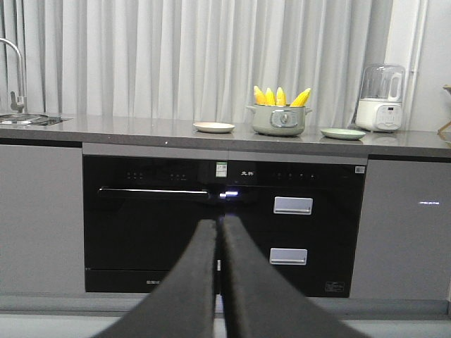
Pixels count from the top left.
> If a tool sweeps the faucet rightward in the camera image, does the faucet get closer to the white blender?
yes
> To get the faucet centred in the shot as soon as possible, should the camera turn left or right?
left
